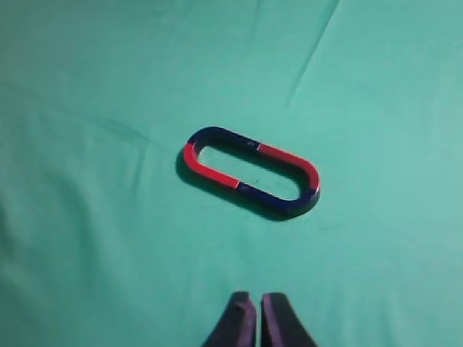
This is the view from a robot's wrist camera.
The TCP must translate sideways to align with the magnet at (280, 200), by 33 millimetres right.
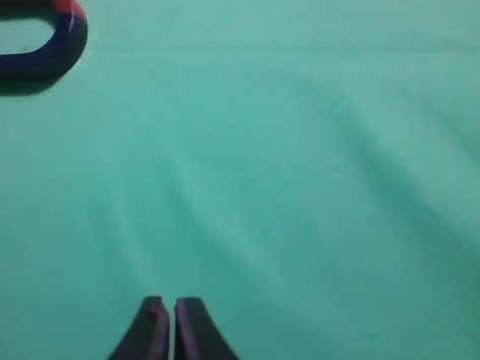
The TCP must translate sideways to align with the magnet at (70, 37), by 55 millimetres left.
